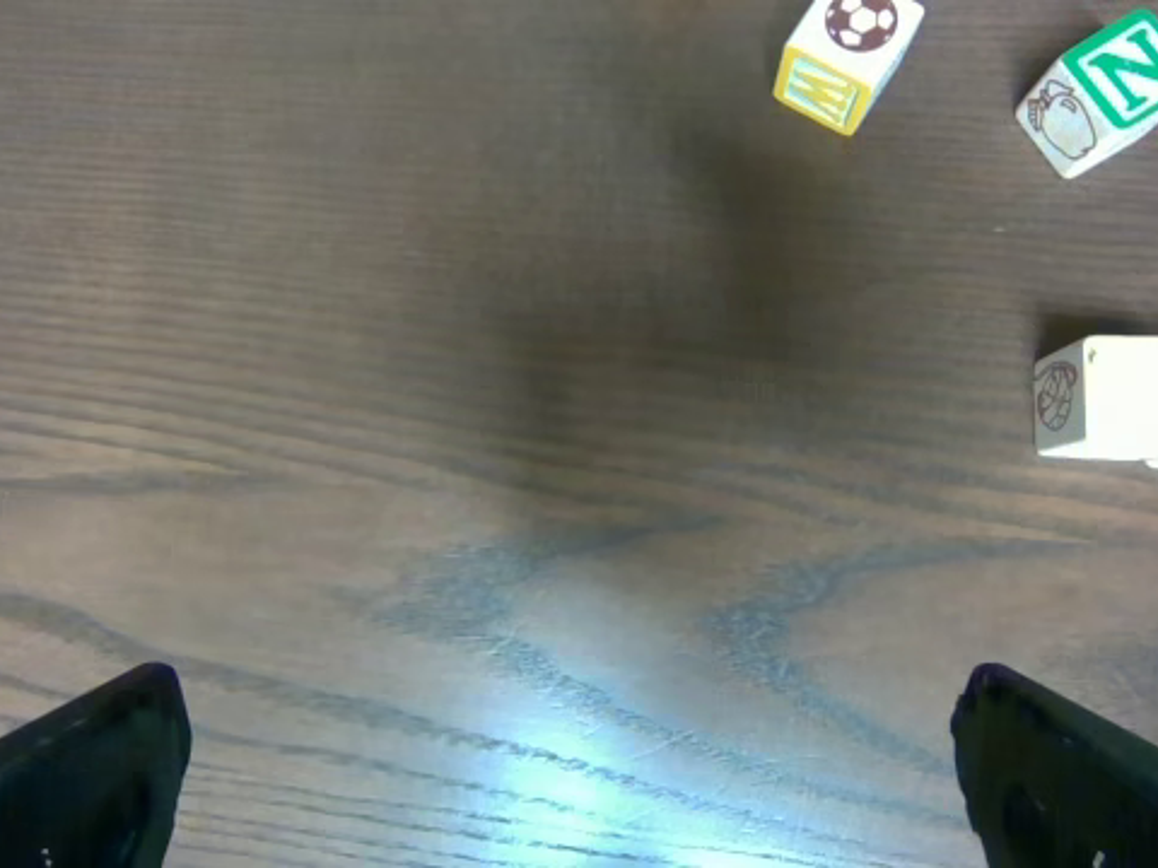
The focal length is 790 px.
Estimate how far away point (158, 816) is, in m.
0.09
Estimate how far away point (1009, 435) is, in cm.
23.8
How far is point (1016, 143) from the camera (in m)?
0.25
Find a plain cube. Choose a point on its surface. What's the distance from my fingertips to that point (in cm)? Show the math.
Where the fingertips would meet: at (554, 712), depth ≈ 9.5 cm
Plain cube: at (1118, 384), depth ≈ 20.7 cm
Forward = object depth - fingertip depth = 20.7 - 9.5 = 11.2 cm
Right of the fingertips ≈ 14.9 cm
Down from the fingertips ≈ -4.7 cm
Distance = √(forward² + right² + down²) = √(11.2² + 14.9² + (-4.7)²) = 19.2 cm
